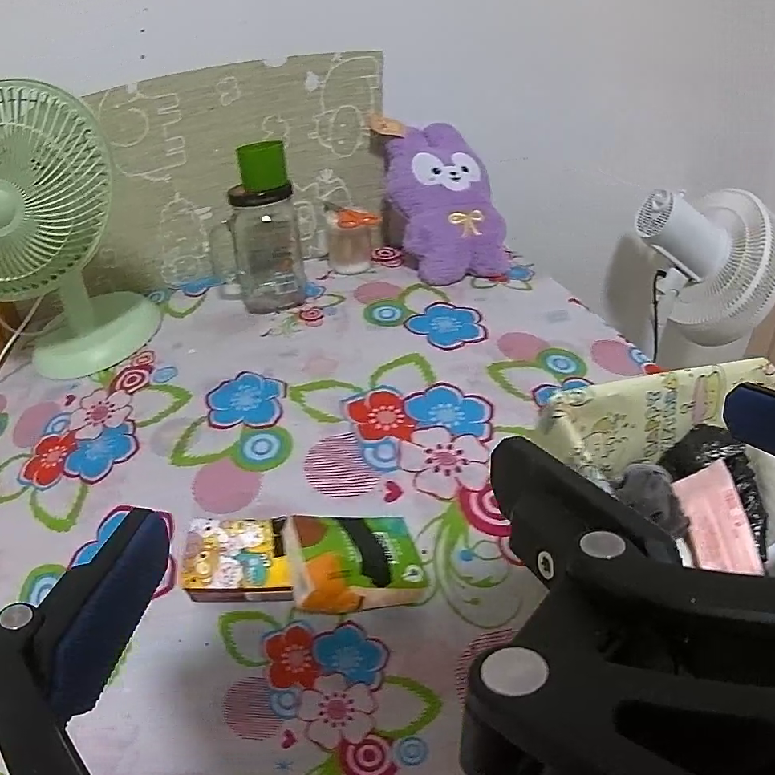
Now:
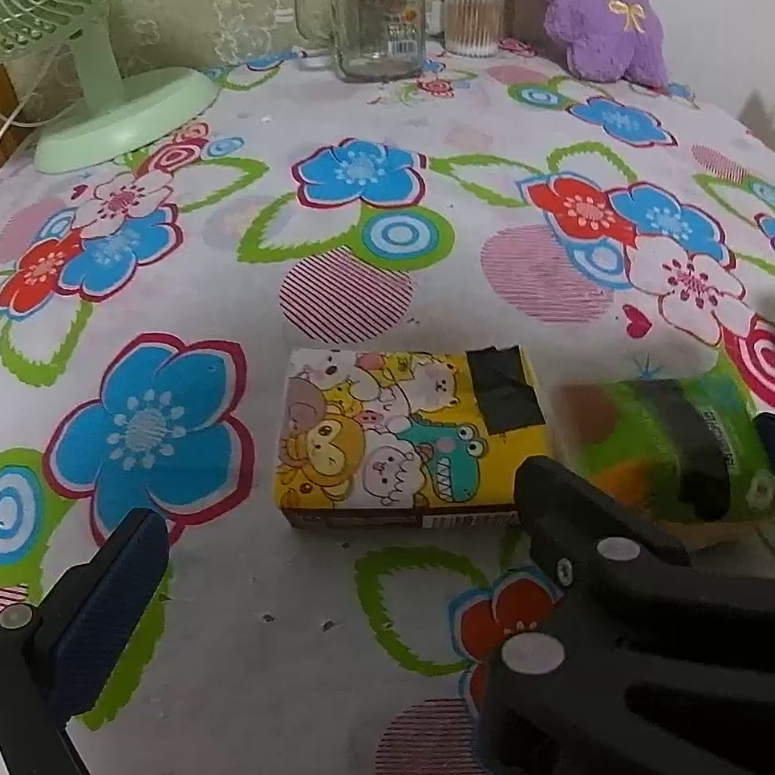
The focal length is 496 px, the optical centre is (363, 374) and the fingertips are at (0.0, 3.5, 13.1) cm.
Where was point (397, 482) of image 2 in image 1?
[232, 577]
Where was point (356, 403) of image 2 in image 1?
[218, 543]
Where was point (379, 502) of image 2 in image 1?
[224, 585]
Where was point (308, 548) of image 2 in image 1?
[198, 610]
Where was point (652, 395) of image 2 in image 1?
[350, 525]
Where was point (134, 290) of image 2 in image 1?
[112, 478]
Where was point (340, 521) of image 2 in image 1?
[211, 596]
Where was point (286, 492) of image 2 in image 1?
[185, 581]
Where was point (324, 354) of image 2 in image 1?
[205, 521]
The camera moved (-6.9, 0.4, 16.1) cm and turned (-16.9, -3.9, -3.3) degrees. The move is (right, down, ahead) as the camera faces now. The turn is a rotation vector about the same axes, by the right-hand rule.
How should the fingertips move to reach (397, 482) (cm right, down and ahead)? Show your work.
Same point in image 1: (232, 577)
Lens distortion: too large to triangulate
Depth by eye ≈ 12.3 cm
Right of the camera = (x - centre x) × depth / focal length = (397 - 363) × 12.3 / 496 = 0.8 cm
Down from the camera = (y - centre y) × depth / focal length = (482 - 374) × 12.3 / 496 = 2.7 cm
From the fingertips = (right, down, depth) - fingertips = (0.8, 2.7, 12.3) - (0.0, 3.5, 13.1) = (0.8, -0.8, -0.8) cm
Between the fingers? yes
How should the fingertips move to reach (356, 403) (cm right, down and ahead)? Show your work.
Same point in image 1: (218, 543)
Lens distortion: too large to triangulate
Depth by eye ≈ 13.7 cm
Right of the camera = (x - centre x) × depth / focal length = (356 - 363) × 13.7 / 496 = -0.2 cm
Down from the camera = (y - centre y) × depth / focal length = (403 - 374) × 13.7 / 496 = 0.8 cm
From the fingertips = (right, down, depth) - fingertips = (-0.2, 0.8, 13.7) - (0.0, 3.5, 13.1) = (-0.2, -2.7, 0.6) cm
Between the fingers? no
